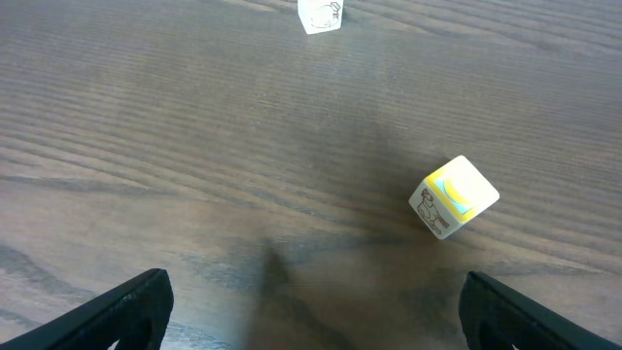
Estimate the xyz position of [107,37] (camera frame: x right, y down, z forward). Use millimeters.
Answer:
(-169, -114, 257)

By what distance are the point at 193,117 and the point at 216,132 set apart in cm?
2.2

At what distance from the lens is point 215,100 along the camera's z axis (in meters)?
0.229

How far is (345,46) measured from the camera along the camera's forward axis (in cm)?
25.6

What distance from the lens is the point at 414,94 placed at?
9.20 inches

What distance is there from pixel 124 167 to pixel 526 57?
12.30 inches

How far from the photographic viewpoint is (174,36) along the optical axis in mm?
258

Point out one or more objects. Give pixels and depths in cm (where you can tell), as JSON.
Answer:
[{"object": "yellow block", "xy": [454, 197], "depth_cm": 16.2}, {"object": "white block", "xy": [319, 15]}]

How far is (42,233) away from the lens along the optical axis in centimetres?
18.3

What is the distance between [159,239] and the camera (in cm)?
18.2

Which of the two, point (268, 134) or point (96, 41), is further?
point (96, 41)

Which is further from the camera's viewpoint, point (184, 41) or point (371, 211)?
point (184, 41)

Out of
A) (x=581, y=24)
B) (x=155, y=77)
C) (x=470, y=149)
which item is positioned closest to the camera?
(x=470, y=149)

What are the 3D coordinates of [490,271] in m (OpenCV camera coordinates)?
(0.100, 0.054, 0.177)

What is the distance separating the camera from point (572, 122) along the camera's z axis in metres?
0.225

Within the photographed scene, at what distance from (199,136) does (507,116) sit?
0.219 metres

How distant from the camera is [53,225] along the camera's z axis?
185 mm

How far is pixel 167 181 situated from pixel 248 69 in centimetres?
10.5
